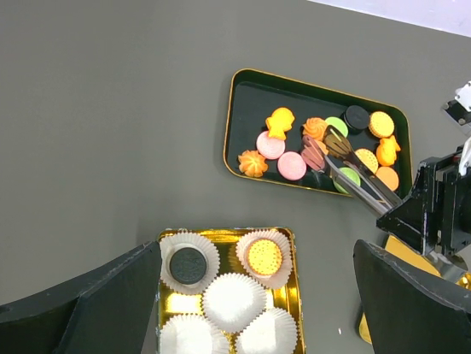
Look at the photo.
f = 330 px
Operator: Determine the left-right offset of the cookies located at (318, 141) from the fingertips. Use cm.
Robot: My estimate is 9.6 cm to the right.
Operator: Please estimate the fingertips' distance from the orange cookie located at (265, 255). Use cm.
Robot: 29.9 cm from the fingertips.
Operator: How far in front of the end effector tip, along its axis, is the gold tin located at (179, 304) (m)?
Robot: Estimated 0.086 m.
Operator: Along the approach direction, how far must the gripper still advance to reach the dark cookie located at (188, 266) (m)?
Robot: Something like 0.126 m.
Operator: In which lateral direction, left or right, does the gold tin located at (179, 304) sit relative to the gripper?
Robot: It's left for the gold tin located at (179, 304).
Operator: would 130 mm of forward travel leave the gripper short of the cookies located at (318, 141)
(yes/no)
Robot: Yes.
